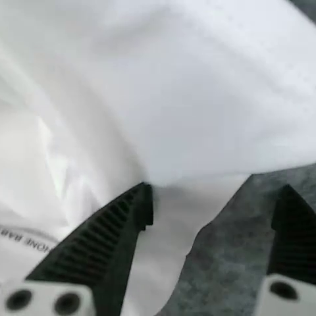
The depth gap between the point at 194,50 and the farther point at 278,188 is 25 millimetres.
From where the picture was taken, the white shirt seen at 177,98 is about 101 millimetres away.
The point at 206,124 appears at a camera distance of 104 millimetres.
The distance from the camera to the point at 127,148 is 120 millimetres.
Looking through the camera, the point at 169,295 is about 175 millimetres away.
